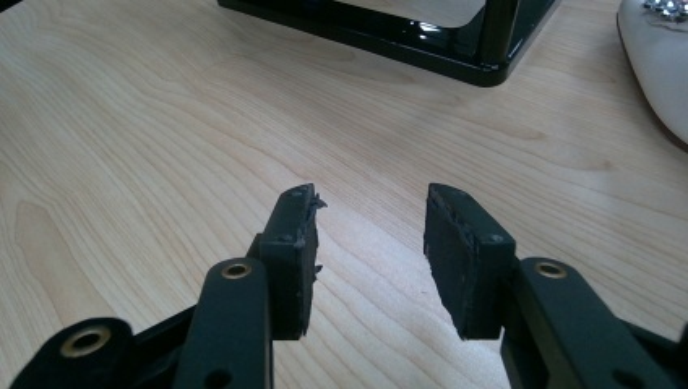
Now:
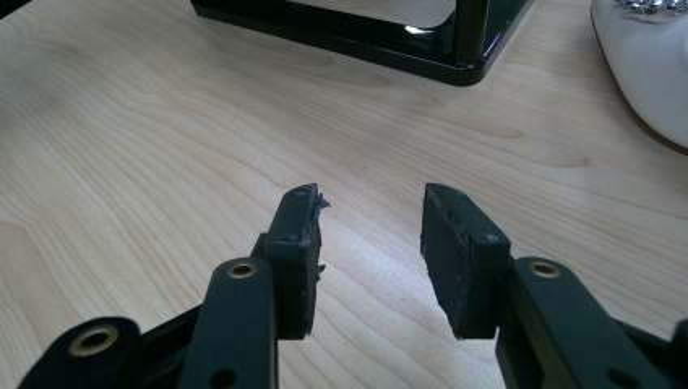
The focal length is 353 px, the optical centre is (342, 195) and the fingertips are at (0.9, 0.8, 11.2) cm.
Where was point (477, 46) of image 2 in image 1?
[503, 48]
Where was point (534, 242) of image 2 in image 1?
[555, 242]
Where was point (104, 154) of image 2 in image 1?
[125, 139]
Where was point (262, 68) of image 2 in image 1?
[284, 61]
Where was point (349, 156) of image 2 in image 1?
[371, 150]
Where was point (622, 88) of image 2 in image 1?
[646, 95]
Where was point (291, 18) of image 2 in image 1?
[313, 12]
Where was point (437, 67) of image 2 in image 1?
[461, 67]
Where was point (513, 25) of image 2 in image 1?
[537, 28]
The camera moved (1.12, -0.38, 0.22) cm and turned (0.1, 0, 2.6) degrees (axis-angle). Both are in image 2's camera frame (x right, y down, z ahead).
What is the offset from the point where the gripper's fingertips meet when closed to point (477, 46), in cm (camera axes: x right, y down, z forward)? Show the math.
Match in image 1: (503, 48)
Lens distortion: small
With the camera's turn undone = (503, 48) rotated by (-0.1, 0, -2.6) degrees = (496, 42)
Parallax in x = 496 - 477 = 19 px
Pixels from centre = 496 - 342 = 154 px
Depth = (focal length * move right - pixels from centre * move ahead) / parallax = (353 * 1.12 - 154 * 0.22) / 19 = (395.36 - 33.88) / 19 = 361.48 / 19 = 19.0 cm
Right of the camera ≈ 7.4 cm
Down from the camera ≈ -8.1 cm
From the fingertips = (right, down, depth) - fingertips = (7.4, -8.1, 19.0) - (0.9, 0.8, 11.2) = (6.5, -8.9, 7.8) cm
Would the fingertips close on that exact spot? no
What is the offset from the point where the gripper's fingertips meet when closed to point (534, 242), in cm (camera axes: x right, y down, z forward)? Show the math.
Match in image 1: (555, 242)
Lens distortion: small
With the camera's turn undone = (555, 242) rotated by (-0.1, 0, -2.6) degrees = (557, 233)
Parallax in x = 557 - 534 = 23 px
Pixels from centre = 557 - 342 = 215 px
Depth = (focal length * move right - pixels from centre * move ahead) / parallax = (353 * 1.12 - 215 * 0.22) / 23 = (395.36 - 47.3) / 23 = 348.06 / 23 = 15.1 cm
Right of the camera = (x - centre x) * depth / focal length = (534 - 342) * 15.1 / 353 = 8.2 cm
Down from the camera = (y - centre y) * depth / focal length = (242 - 195) * 15.1 / 353 = 2.0 cm
From the fingertips = (right, down, depth) - fingertips = (8.2, 2.0, 15.1) - (0.9, 0.8, 11.2) = (7.3, 1.2, 3.9) cm
Would the fingertips close on that exact spot? no
